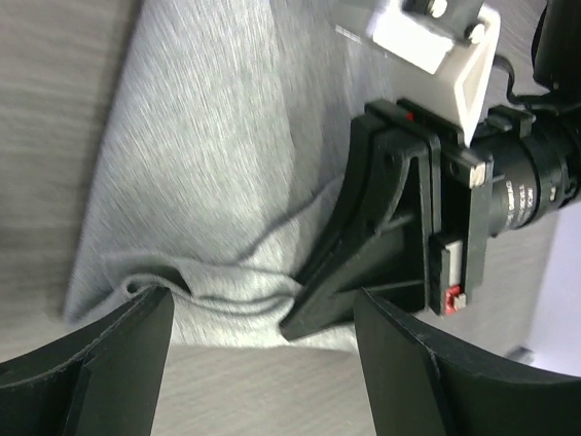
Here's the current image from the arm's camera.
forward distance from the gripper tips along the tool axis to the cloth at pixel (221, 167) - 7.1 cm.
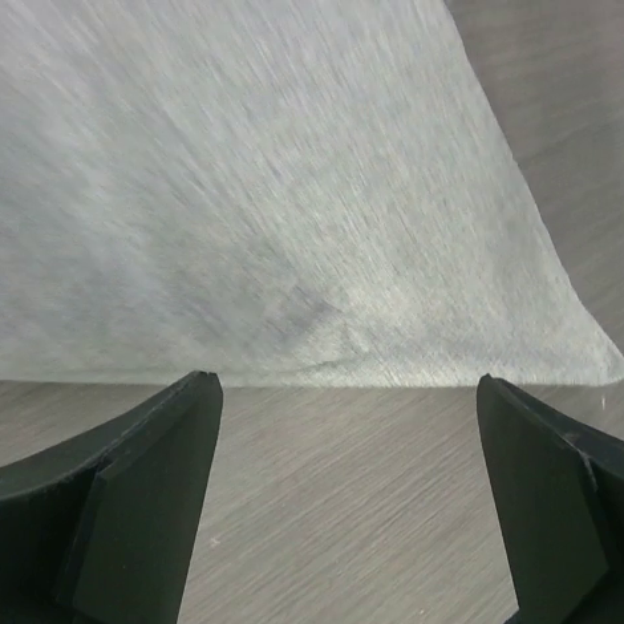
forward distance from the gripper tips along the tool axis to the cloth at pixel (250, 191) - 10.3 cm.
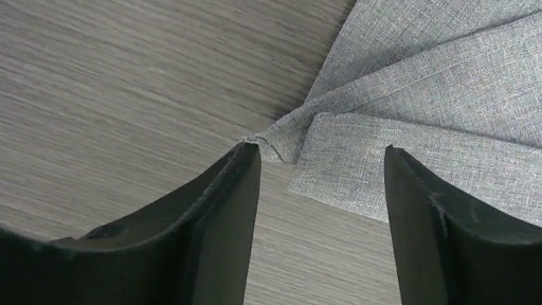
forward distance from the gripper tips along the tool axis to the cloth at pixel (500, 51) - 5.0 cm.
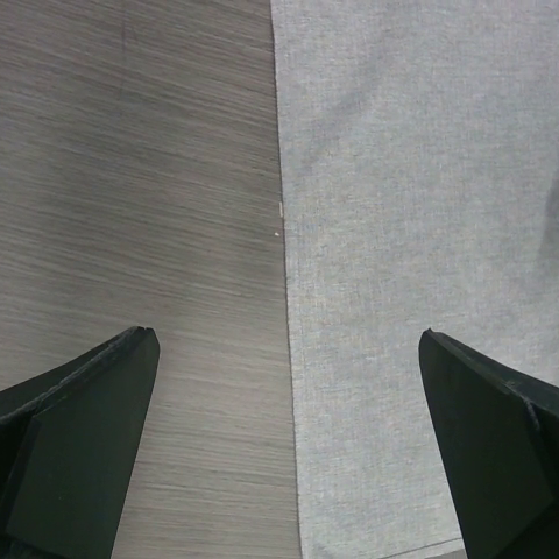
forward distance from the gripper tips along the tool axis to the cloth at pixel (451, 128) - 23.1 cm.
